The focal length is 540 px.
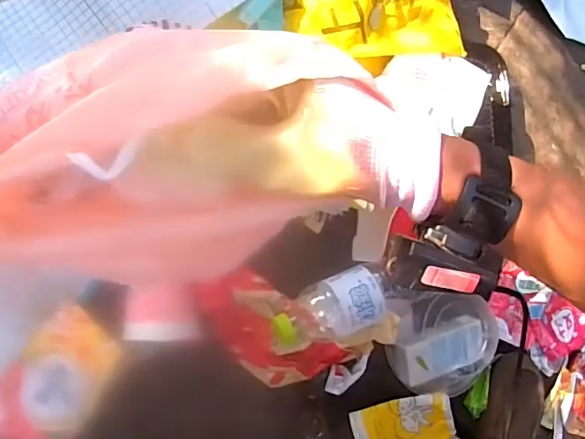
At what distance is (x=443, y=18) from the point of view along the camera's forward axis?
2.060 feet

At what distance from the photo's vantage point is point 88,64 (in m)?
0.275

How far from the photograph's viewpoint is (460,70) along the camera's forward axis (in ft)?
2.000

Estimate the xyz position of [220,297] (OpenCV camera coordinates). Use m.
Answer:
(-0.073, 0.079, 0.543)

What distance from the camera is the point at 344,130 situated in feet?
0.914

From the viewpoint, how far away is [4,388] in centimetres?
48.1

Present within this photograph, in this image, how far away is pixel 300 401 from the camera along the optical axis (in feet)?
2.050

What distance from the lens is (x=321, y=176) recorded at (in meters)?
0.283

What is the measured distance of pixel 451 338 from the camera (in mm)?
638

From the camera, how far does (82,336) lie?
50.1 centimetres
